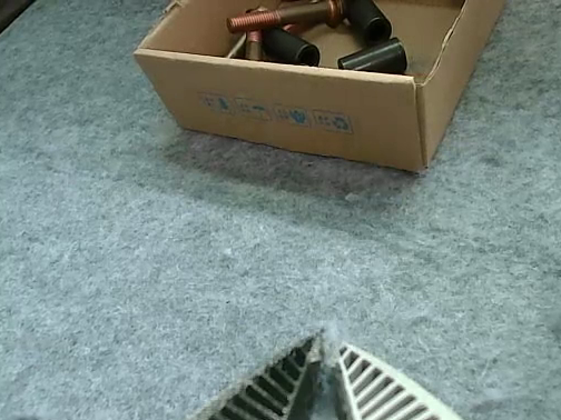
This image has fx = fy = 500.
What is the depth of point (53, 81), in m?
0.347
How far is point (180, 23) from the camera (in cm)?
26.7
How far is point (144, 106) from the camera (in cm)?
31.1
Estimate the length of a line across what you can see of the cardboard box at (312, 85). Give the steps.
Actual size ≈ 15.9 cm
Endpoints: (153, 85), (464, 85)
Apparent size = 464 - 153 = 311 px
